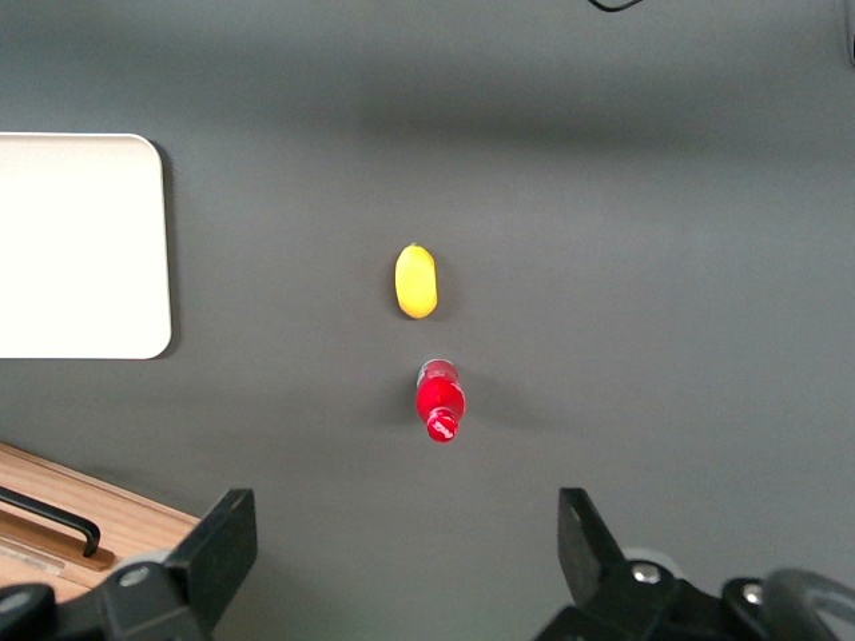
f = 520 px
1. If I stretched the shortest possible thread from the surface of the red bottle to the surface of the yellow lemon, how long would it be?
~2.0 inches.
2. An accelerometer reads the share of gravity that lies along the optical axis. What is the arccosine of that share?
~6 degrees.
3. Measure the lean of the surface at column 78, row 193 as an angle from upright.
~89 degrees.
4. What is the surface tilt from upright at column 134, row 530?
~5 degrees.
